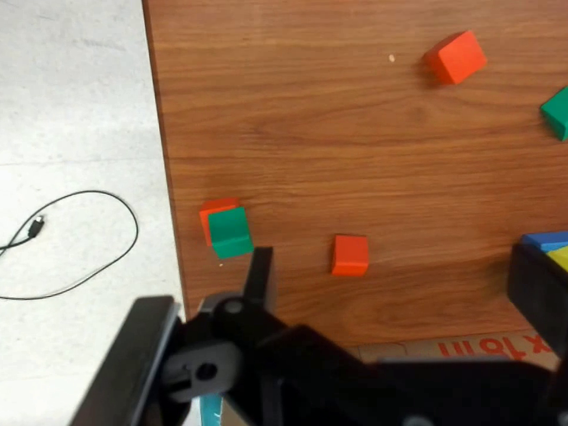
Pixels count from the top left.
Input: Is the floor at column 59, row 94 nearer than 0.5 m to the camera or not?
Output: Nope.
Input: In this image, is the orange triangle at column 349, row 255 over 0.7 m away from the camera?
Output: Nope.
Input: What's the camera's distance to the green wedge at column 230, row 233, in m? Reply in plain English.
Output: The distance from the camera to the green wedge at column 230, row 233 is 0.344 m.
Input: What's the depth of pixel column 2, row 173 in this frame, in m? Reply in plain English.
Output: From the lens, pixel column 2, row 173 is about 1.061 m away.
Input: What's the depth of pixel column 64, row 224 in this frame, in m? Reply in plain English.
Output: Seen from the camera, pixel column 64, row 224 lies at a depth of 1.113 m.
Input: Could you work out the distance between the orange triangle at column 349, row 255 and the green wedge at column 230, row 233, in m? Reply in plain English.
Output: The distance of the orange triangle at column 349, row 255 from the green wedge at column 230, row 233 is about 0.108 m.
Input: Who's closer to the camera, pixel column 79, row 296 or pixel column 393, row 344? Reply in plain English.
Output: Checking pixel column 79, row 296 against pixel column 393, row 344, the one with less depth is pixel column 393, row 344.
Input: Distance from camera: which is greater, pixel column 155, row 135 or pixel column 567, row 220? Reply in plain English.
Output: Seen from the camera, of pixel column 155, row 135 and pixel column 567, row 220 the further one is pixel column 155, row 135.
